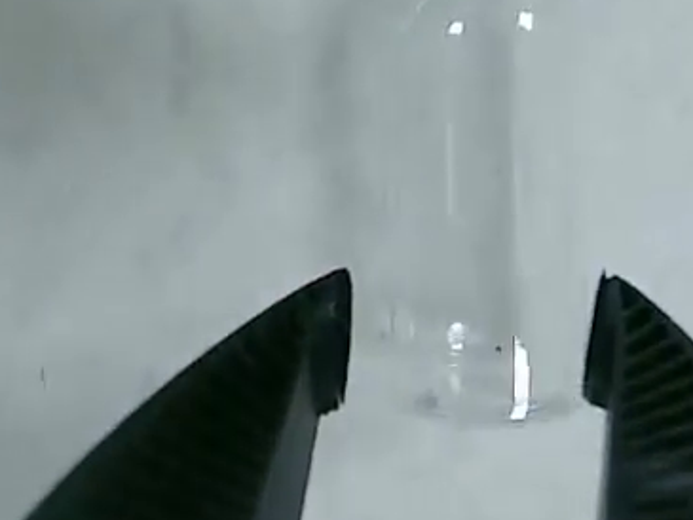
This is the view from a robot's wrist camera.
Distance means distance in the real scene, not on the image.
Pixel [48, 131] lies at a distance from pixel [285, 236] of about 0.057 meters.
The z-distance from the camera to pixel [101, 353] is 0.201 meters.
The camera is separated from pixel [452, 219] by 0.206 meters.
